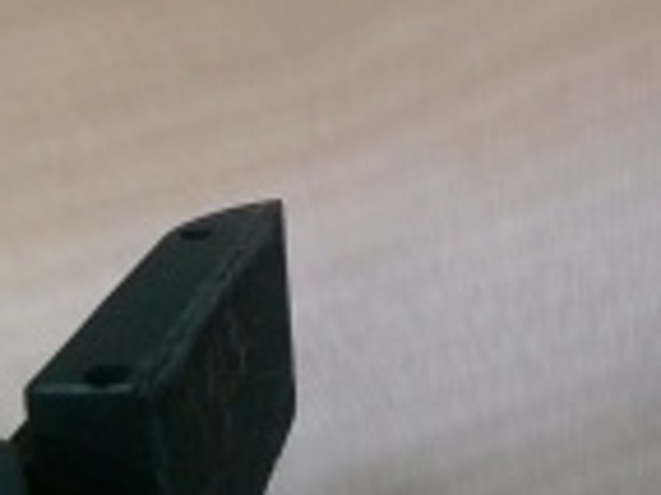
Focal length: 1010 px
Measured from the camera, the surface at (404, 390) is 12 centimetres away.
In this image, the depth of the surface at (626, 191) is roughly 13 centimetres.
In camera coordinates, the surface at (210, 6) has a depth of 16 centimetres.
